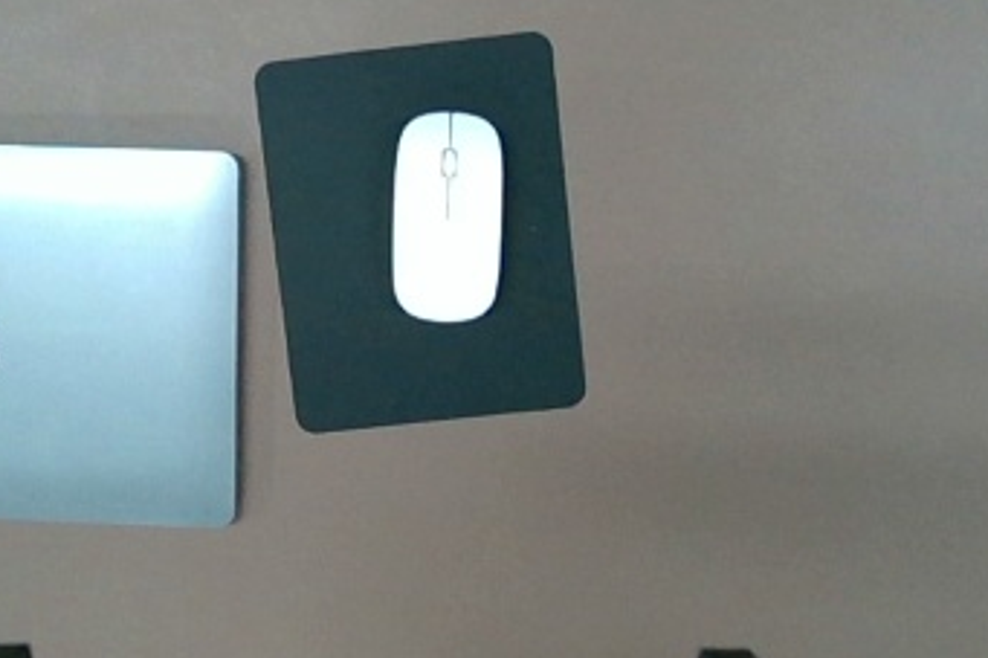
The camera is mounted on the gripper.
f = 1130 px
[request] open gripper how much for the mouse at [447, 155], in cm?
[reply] Looks like 5.9 centimetres.
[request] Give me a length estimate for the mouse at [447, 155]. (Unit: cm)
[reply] It's 11.4 centimetres long.
